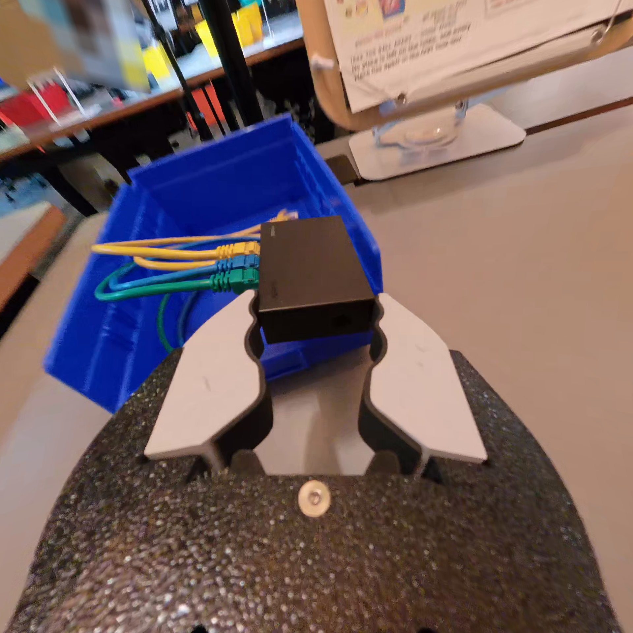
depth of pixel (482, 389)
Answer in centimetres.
Around 7.5 cm.
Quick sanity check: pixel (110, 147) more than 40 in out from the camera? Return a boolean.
true
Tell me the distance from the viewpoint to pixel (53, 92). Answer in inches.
I'd say 50.1 in.
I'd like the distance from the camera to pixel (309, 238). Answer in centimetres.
The camera is 15.3 cm from pixel (309, 238).
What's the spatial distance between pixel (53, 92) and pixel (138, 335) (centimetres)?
Roughly 186.5 cm.
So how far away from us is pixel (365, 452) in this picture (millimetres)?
Close to 187 mm.
